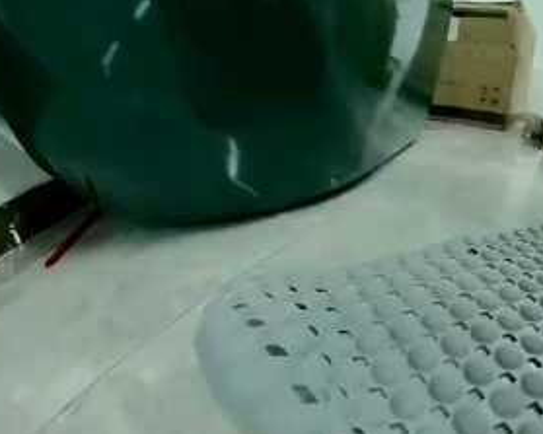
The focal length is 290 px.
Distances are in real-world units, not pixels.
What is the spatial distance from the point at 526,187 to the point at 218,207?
51.7cm

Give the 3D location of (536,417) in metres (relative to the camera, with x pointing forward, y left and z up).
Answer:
(0.094, -0.146, -0.104)

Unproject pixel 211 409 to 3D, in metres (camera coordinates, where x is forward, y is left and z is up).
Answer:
(0.156, 0.043, -0.113)

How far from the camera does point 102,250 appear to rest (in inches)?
16.81

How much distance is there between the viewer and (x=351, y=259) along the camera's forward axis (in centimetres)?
28.1

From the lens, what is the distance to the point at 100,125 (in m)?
0.323

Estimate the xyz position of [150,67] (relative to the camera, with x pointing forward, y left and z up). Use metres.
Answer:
(0.295, 0.121, 0.150)

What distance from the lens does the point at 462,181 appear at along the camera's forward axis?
45.7 cm

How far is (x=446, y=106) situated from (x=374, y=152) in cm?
98.3

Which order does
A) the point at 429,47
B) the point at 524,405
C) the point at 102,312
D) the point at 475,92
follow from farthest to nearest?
the point at 475,92 → the point at 429,47 → the point at 102,312 → the point at 524,405

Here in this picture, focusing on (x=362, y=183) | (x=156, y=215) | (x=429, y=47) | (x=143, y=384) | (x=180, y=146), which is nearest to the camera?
(x=143, y=384)

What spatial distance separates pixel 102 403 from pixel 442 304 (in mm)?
269

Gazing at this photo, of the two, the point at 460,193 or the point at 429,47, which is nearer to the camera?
the point at 460,193

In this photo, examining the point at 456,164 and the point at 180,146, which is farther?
the point at 456,164

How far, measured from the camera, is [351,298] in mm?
224

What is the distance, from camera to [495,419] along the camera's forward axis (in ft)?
0.336

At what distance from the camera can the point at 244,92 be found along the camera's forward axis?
1.070 feet

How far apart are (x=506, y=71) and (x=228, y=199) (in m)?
1.230

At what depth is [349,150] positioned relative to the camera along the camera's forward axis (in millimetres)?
418

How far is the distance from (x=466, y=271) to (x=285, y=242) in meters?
0.195

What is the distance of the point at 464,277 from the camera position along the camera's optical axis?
0.726ft

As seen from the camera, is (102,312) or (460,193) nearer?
(102,312)

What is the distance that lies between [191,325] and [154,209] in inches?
8.29
